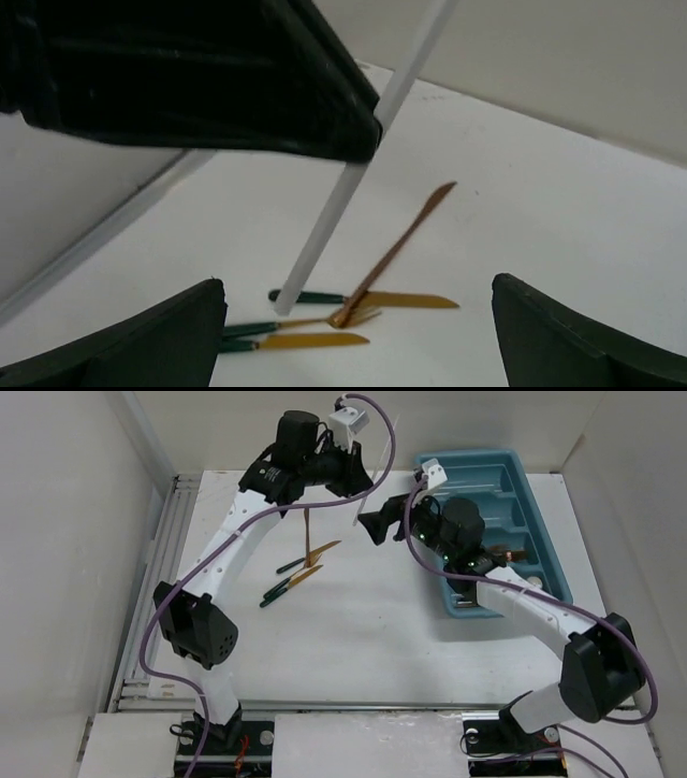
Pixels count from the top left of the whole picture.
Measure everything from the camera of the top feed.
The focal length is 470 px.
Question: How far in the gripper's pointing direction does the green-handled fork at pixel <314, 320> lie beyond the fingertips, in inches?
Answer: approx. 5.7 inches

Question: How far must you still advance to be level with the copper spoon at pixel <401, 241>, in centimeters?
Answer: approx. 22.5 centimeters

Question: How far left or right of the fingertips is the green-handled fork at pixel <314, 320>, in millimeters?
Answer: 53 millimeters to the left

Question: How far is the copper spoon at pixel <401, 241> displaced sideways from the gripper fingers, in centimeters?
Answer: 3.6 centimeters to the right

